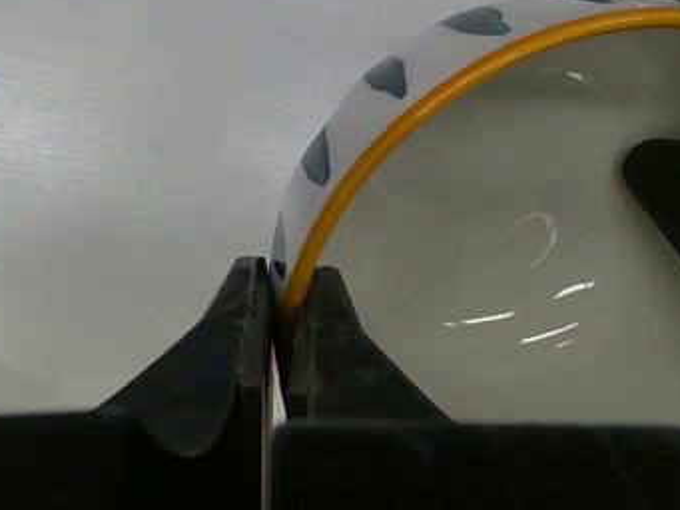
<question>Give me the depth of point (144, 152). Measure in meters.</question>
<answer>0.387</answer>
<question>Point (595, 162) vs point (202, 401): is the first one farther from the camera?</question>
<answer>Yes</answer>
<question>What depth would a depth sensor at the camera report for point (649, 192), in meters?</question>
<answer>0.171</answer>
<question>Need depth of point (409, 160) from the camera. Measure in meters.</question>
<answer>0.161</answer>
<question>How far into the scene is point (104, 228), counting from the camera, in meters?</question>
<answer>0.384</answer>
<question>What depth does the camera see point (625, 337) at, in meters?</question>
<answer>0.183</answer>
